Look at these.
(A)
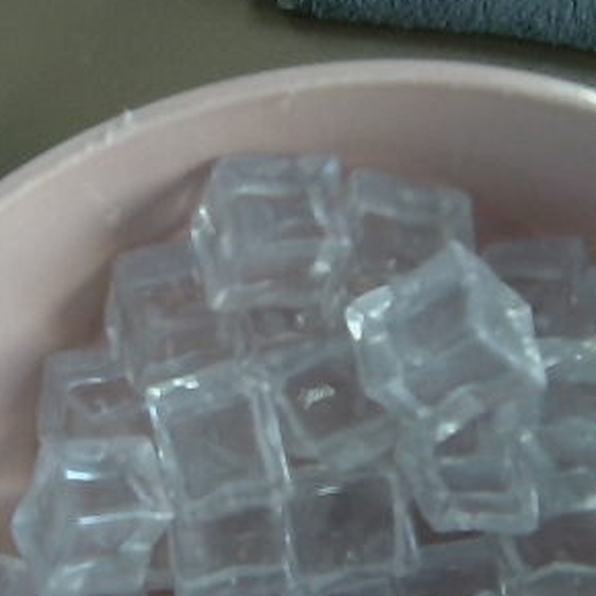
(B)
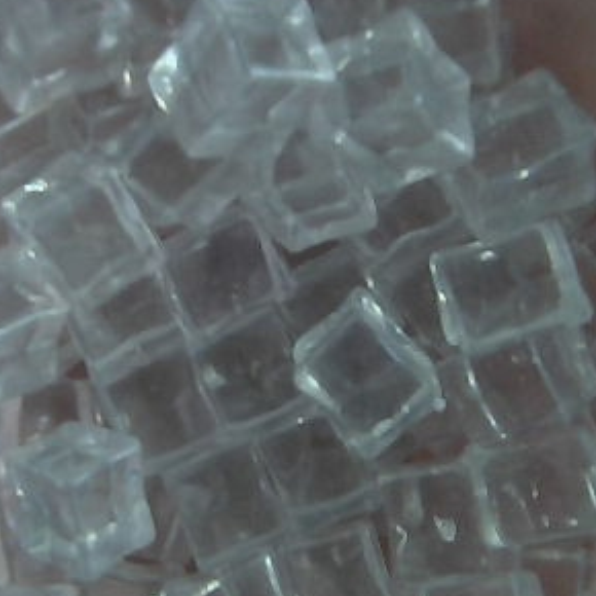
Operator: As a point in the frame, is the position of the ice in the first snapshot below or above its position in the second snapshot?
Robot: above
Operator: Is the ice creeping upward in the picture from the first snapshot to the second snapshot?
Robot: no
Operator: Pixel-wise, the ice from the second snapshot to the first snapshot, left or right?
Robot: right
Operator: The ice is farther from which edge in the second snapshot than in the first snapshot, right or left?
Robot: right
